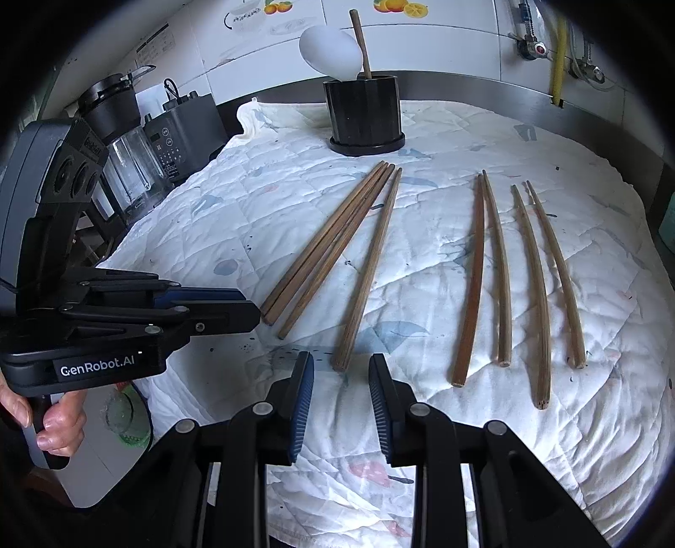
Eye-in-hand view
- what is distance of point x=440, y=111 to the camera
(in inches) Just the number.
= 14.6
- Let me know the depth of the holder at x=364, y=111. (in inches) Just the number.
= 10.9
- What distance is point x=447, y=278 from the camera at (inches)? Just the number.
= 6.3
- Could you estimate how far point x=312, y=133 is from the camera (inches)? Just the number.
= 17.0
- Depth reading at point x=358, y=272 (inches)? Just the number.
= 7.0
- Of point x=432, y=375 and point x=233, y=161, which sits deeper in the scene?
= point x=233, y=161
